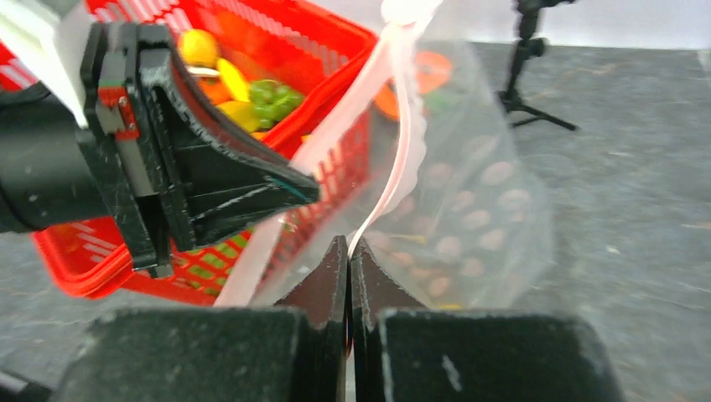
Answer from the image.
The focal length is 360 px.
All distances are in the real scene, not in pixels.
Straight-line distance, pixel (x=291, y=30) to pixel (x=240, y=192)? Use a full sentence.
Pixel (x=240, y=192) lies at a distance from pixel (x=291, y=30) of about 28.8 centimetres.
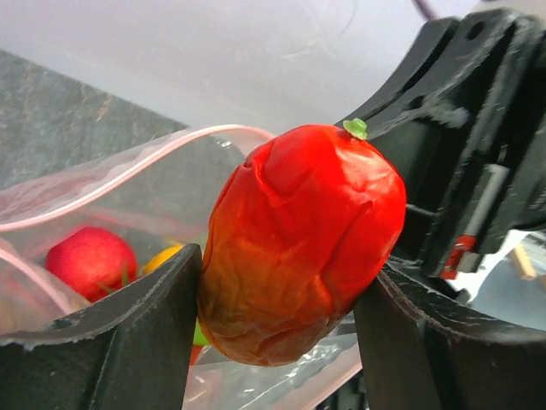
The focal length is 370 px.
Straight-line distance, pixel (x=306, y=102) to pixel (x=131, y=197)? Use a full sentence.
Pixel (x=131, y=197) lies at a distance from pixel (x=306, y=102) of about 29.9 centimetres.
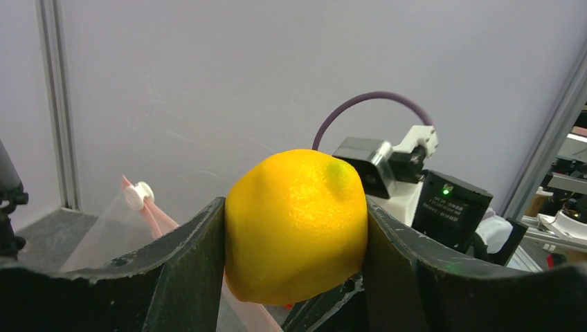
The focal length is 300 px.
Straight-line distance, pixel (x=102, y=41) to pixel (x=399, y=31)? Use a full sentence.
Pixel (x=399, y=31) lies at a distance from pixel (x=102, y=41) of about 60.3 centimetres.
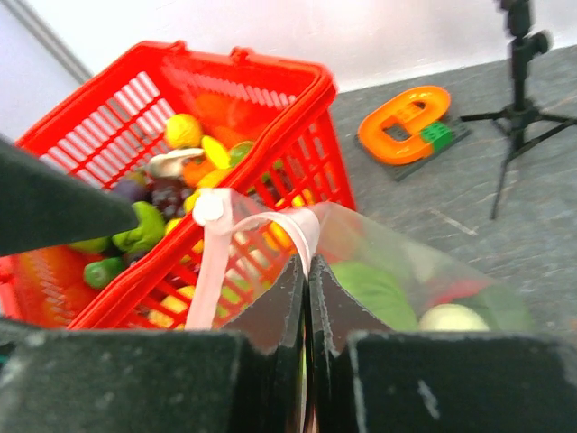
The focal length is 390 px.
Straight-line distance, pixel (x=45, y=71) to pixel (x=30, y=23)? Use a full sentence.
Pixel (x=30, y=23) lies at a distance from pixel (x=45, y=71) of about 9.1 centimetres.
